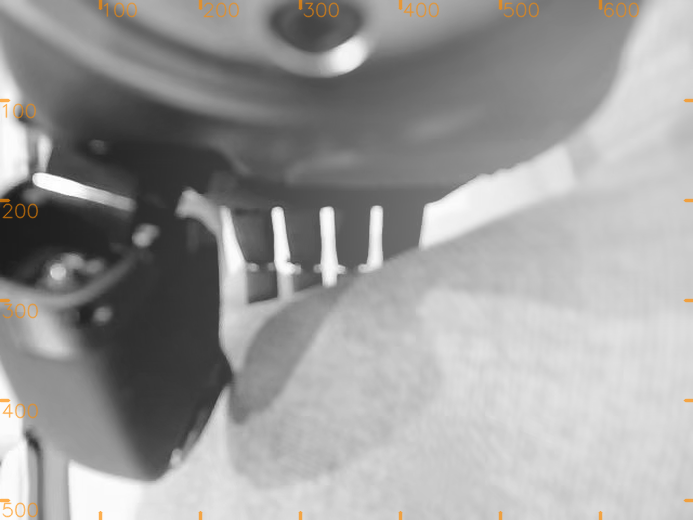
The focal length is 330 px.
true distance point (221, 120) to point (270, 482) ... 3.3 inches
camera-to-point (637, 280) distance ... 2.6 inches
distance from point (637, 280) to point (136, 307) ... 3.9 inches
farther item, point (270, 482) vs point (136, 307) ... point (270, 482)
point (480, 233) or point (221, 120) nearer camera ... point (221, 120)
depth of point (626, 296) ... 2.5 inches
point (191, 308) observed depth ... 3.0 inches
